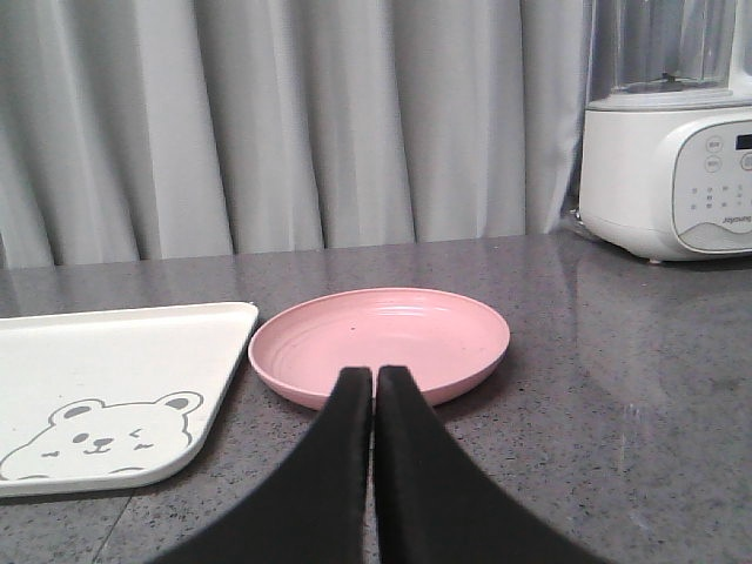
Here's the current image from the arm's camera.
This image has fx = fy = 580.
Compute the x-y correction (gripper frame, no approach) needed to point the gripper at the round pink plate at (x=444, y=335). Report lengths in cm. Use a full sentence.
To center the round pink plate at (x=444, y=335) on the tool axis, the gripper moves 6 centimeters right and 16 centimeters down.
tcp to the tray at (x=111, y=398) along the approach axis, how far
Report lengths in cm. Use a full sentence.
Moving straight along its axis, the tool tip reaches the level of the tray at (x=111, y=398) after 27 centimeters.
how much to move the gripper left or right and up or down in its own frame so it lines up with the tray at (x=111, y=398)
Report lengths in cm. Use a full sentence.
In the gripper's own frame, pointing the fingers straight at the tray at (x=111, y=398) calls for a shift of 19 centimeters left and 18 centimeters down.
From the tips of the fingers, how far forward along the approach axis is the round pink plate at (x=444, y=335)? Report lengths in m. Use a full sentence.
The forward offset of the round pink plate at (x=444, y=335) from the gripper's fingertips along the tool axis is 0.33 meters.
